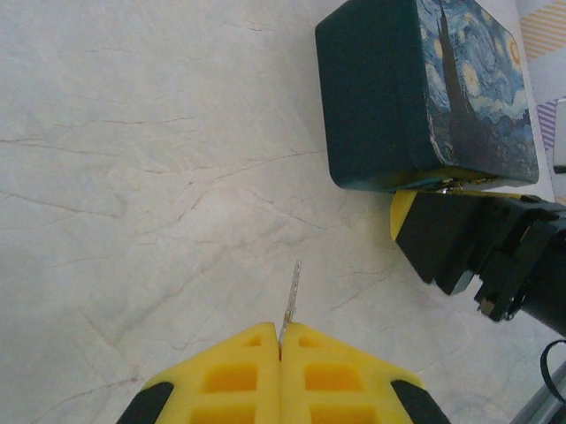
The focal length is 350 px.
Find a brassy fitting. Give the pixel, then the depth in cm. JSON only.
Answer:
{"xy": [449, 183], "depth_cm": 22.4}

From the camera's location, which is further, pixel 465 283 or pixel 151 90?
pixel 465 283

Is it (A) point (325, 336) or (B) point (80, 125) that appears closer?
(A) point (325, 336)

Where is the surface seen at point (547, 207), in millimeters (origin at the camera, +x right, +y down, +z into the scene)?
(148, -3, 188)

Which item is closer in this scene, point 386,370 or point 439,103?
point 386,370

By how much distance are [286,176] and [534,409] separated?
1.361 feet

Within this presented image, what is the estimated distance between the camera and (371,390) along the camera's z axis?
0.061m

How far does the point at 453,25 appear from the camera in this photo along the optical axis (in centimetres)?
21.2

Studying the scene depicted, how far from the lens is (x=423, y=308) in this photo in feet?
0.914

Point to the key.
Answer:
(293, 291)

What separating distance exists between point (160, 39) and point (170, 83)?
0.076ft

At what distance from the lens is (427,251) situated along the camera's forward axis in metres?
0.211

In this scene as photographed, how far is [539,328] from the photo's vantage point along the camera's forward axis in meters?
0.435

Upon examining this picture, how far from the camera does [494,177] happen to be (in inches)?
8.88

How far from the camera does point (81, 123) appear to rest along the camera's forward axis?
0.470ft

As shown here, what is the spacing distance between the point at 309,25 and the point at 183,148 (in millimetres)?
144

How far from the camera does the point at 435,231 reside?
20.8 cm

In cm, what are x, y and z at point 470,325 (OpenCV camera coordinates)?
(18.0, 10.6, 32.3)

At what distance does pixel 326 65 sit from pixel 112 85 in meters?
0.139
